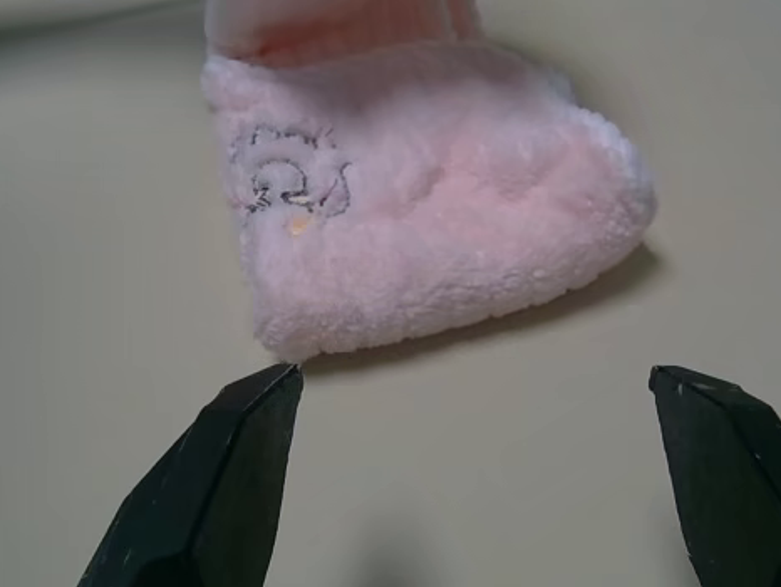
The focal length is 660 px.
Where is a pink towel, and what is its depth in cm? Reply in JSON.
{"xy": [423, 185], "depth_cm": 22.7}
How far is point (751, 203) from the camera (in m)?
0.24
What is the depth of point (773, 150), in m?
0.26
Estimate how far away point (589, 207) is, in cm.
21.2
